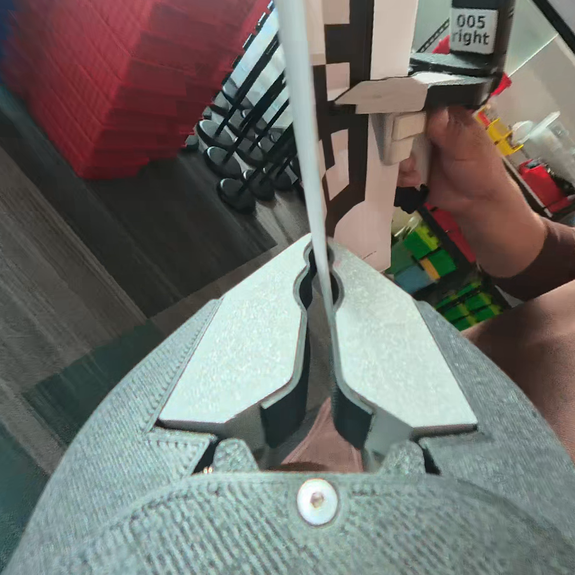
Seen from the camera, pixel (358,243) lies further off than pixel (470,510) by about 223 mm.
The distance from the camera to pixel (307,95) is 88 mm.
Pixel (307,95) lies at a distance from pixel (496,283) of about 425 mm.
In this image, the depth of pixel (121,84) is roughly 1091 mm.
